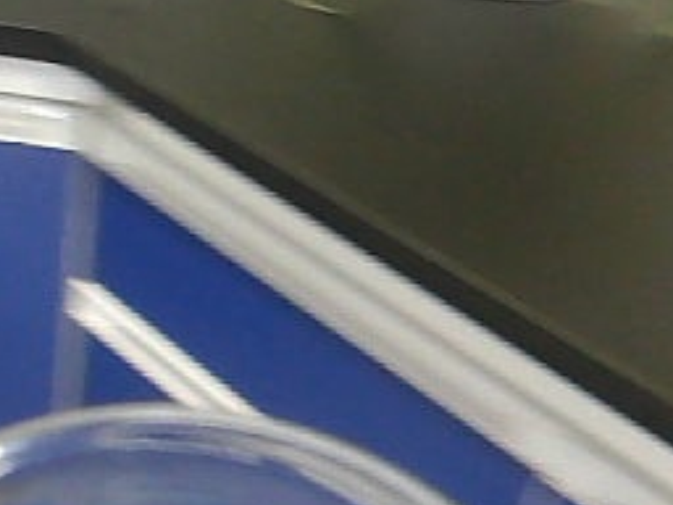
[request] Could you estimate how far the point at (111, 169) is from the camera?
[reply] 900 millimetres
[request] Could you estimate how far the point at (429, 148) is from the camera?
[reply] 795 millimetres
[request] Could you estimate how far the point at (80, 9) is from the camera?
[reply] 890 millimetres
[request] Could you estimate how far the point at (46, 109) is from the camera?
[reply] 894 millimetres
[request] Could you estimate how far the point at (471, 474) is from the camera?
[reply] 789 millimetres
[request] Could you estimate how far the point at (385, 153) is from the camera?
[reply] 788 millimetres
